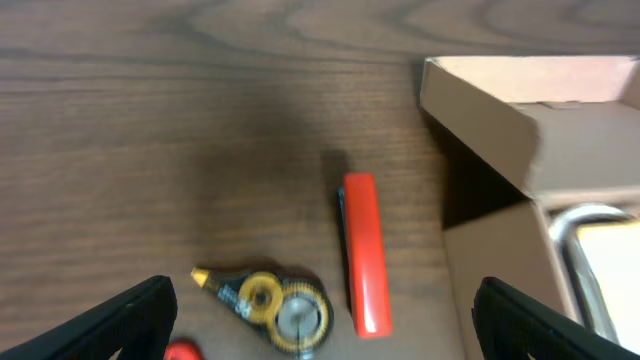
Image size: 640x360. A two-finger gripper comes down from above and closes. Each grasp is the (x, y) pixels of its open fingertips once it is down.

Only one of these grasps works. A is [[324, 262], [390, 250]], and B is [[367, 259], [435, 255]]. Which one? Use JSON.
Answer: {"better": "A", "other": "finger_hits_object"}

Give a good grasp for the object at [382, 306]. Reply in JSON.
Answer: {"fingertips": [[327, 257], [387, 252]]}

